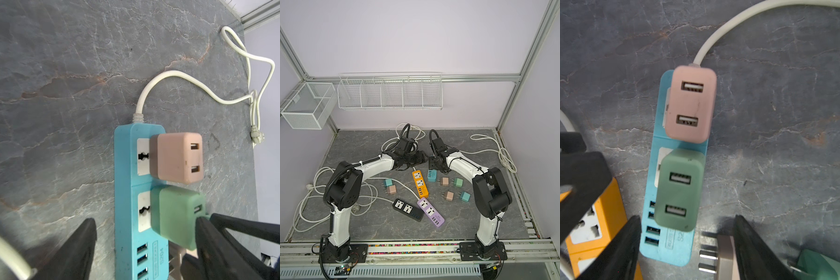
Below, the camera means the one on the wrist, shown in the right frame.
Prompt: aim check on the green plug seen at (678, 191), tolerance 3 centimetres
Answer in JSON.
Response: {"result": true}

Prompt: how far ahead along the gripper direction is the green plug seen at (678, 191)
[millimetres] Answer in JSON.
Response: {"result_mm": 6}

